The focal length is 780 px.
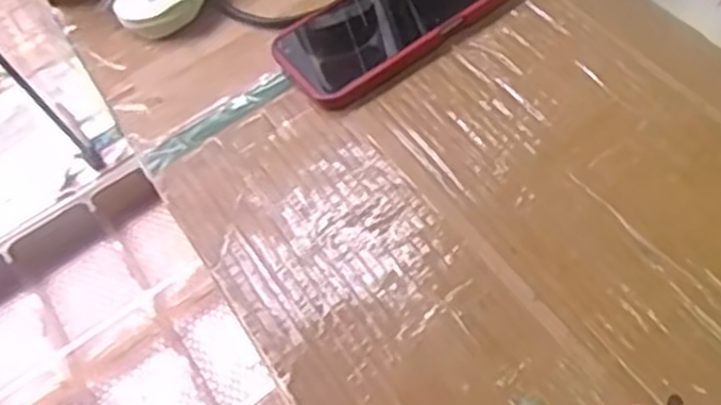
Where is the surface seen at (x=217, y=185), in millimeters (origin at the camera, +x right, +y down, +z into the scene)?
(-79, -12, 496)

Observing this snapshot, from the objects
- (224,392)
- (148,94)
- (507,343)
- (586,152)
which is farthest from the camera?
(224,392)

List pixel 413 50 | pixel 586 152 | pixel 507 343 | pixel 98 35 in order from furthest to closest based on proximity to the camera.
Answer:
pixel 98 35 > pixel 413 50 > pixel 586 152 > pixel 507 343

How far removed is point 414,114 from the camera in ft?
1.584

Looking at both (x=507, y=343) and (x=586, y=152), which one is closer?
(x=507, y=343)

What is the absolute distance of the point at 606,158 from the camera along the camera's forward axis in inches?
17.08

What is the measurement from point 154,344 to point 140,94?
1.063 feet

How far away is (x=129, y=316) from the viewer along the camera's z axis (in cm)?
82.5

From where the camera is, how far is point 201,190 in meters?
0.497

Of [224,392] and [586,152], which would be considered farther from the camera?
[224,392]

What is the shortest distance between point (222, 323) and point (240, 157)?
0.337 meters

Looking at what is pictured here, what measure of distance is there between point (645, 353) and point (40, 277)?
0.677m

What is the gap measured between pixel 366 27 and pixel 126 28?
0.176 meters

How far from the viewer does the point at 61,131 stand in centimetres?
174.7

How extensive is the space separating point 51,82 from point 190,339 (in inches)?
50.18

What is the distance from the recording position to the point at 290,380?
421 mm

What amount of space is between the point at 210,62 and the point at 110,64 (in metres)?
0.070

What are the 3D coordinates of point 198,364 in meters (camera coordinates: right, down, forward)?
(-0.137, 0.141, 0.798)

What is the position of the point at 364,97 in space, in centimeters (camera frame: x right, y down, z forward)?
(0.4, -6.6, 50.0)

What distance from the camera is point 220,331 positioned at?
0.805 m

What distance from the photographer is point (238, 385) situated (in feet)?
2.530

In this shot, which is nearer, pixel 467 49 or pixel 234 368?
pixel 467 49

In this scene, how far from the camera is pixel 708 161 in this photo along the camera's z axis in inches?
16.28
